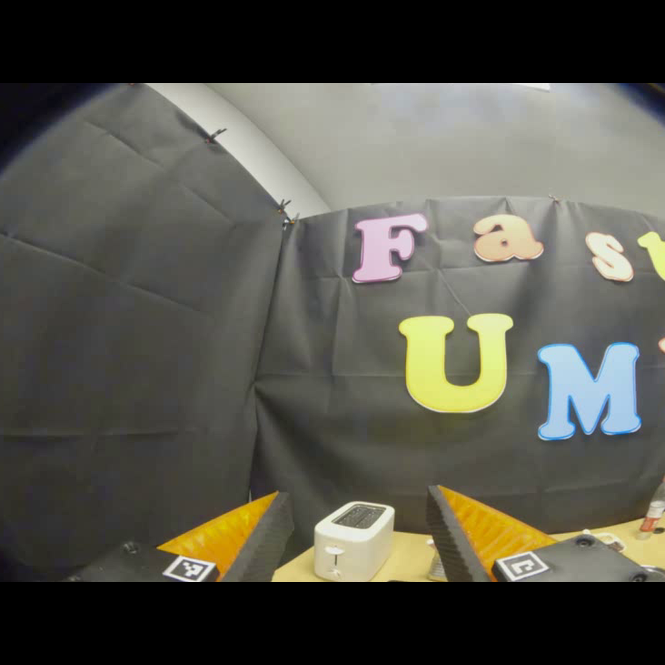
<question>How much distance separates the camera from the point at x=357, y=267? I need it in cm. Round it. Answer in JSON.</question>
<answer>{"value_cm": 115}</answer>
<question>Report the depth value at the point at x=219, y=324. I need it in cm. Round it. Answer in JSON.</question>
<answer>{"value_cm": 94}</answer>
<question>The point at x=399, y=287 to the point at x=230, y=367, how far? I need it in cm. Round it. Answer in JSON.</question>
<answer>{"value_cm": 67}</answer>
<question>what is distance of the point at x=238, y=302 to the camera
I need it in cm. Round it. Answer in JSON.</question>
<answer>{"value_cm": 104}</answer>
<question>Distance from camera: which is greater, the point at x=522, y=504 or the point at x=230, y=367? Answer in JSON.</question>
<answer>{"value": "point at x=230, y=367"}</answer>
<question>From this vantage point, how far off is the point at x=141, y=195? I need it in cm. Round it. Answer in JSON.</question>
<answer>{"value_cm": 67}</answer>
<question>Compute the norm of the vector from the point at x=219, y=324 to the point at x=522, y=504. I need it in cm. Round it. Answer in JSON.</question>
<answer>{"value_cm": 116}</answer>
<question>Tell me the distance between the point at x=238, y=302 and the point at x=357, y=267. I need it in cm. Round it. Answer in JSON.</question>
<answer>{"value_cm": 49}</answer>
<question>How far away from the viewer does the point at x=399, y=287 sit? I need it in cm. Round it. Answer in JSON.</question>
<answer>{"value_cm": 103}</answer>
